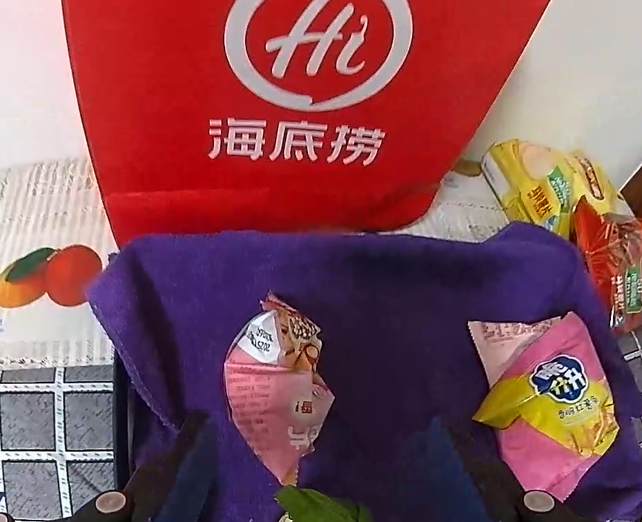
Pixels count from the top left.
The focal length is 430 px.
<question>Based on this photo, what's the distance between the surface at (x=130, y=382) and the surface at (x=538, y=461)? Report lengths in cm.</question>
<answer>23.2cm</answer>
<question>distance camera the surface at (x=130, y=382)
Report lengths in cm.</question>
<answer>19.1cm</answer>
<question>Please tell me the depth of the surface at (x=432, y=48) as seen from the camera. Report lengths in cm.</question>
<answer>18.3cm</answer>
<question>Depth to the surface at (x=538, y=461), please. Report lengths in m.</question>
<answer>0.206m</answer>
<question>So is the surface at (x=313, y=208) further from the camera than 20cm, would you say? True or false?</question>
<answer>true</answer>
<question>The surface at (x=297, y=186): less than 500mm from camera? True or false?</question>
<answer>true</answer>
